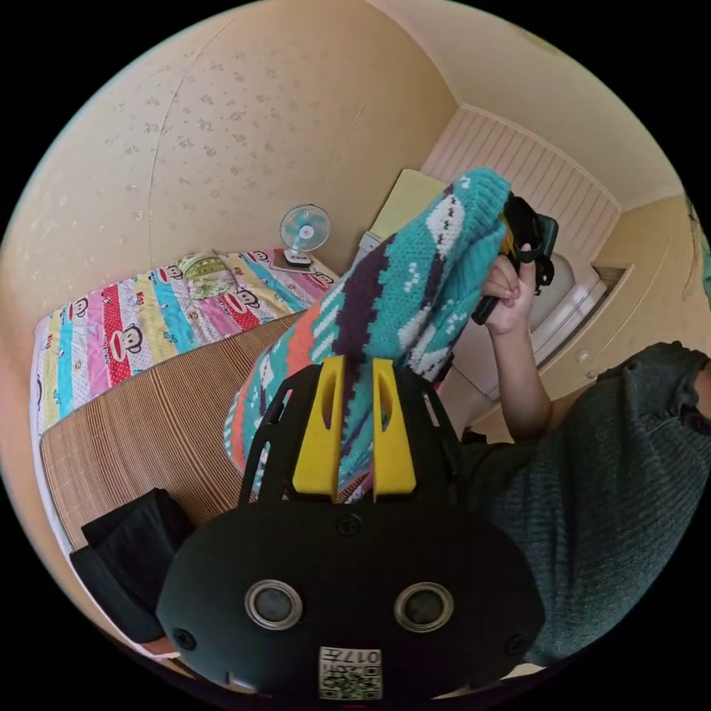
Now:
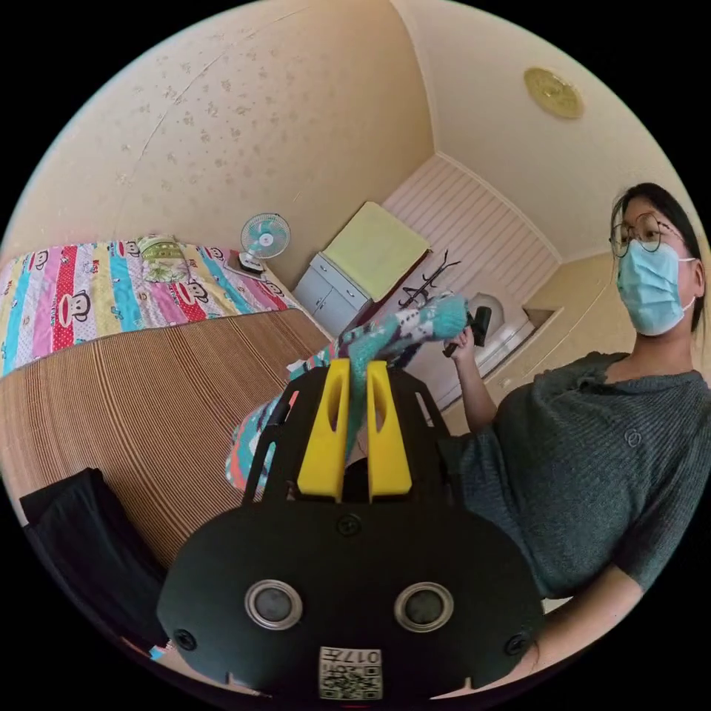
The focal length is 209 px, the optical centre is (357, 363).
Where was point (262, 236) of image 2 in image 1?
[301, 230]
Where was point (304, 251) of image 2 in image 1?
[350, 234]
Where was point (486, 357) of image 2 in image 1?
[559, 323]
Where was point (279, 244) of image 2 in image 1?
[321, 233]
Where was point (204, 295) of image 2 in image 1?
[254, 300]
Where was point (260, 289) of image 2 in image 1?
[311, 282]
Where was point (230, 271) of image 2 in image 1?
[278, 270]
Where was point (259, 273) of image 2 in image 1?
[308, 266]
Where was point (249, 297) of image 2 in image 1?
[301, 293]
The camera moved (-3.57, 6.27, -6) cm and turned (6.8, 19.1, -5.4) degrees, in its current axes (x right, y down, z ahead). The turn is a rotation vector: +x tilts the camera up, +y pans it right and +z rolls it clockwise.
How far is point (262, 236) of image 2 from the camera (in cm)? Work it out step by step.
In image 1: (301, 230)
Lens distortion: too large to triangulate
Estimated depth ≈ 120.0 cm
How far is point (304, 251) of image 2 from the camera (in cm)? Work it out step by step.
In image 1: (350, 234)
Lens distortion: too large to triangulate
Estimated depth ≈ 209.5 cm
